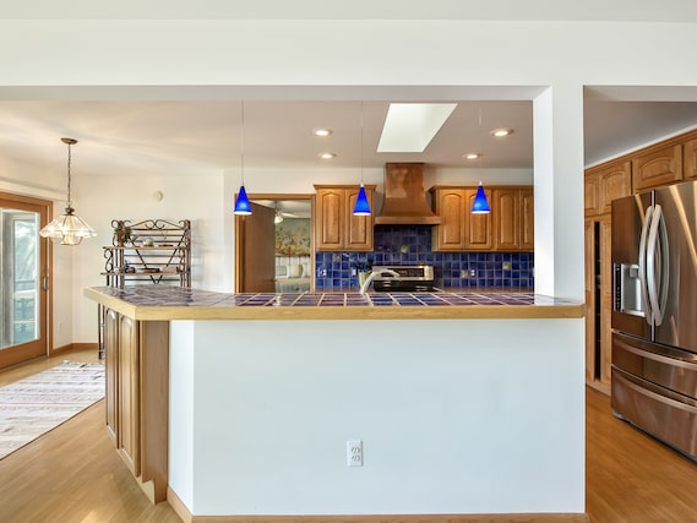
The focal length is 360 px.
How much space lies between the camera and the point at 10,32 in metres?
1.73

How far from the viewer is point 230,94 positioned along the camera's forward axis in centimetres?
185

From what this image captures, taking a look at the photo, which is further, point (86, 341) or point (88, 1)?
point (86, 341)

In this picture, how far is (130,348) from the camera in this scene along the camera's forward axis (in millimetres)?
1843

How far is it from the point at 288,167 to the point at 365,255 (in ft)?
4.60

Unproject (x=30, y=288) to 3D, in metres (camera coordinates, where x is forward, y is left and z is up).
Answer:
(4.43, 3.87, -0.33)

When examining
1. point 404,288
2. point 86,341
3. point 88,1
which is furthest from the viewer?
point 86,341

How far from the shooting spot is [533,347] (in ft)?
5.48

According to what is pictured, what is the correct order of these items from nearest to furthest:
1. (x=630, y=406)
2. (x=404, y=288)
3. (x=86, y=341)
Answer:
(x=630, y=406) → (x=404, y=288) → (x=86, y=341)

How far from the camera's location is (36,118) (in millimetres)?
2896

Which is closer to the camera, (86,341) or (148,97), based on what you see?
(148,97)

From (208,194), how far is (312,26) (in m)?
3.53

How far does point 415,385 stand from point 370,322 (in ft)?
1.19

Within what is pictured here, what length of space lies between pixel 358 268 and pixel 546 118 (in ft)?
9.60

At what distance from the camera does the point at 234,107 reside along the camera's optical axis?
2.61m

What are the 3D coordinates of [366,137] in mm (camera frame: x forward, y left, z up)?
(3231, -166, 1109)

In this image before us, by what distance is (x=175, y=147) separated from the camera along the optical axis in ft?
11.8

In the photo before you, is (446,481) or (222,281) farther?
(222,281)

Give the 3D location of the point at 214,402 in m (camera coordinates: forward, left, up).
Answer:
(1.69, 0.62, -0.66)

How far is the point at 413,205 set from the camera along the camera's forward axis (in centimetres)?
407

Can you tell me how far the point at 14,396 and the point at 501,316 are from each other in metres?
4.15

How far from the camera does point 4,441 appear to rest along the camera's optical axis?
249cm

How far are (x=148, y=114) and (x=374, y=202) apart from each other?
7.89 ft
